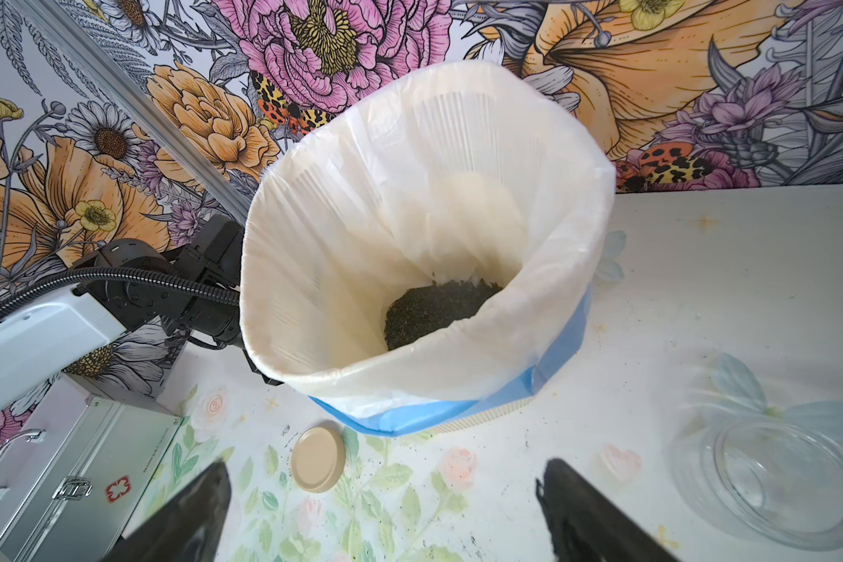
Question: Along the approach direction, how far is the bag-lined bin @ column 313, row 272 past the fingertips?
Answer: 9.7in or so.

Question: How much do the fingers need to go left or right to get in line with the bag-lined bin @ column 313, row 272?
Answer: Something like 3.1in left.

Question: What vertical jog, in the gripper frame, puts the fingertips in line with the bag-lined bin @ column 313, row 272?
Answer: It's 1.7in down.

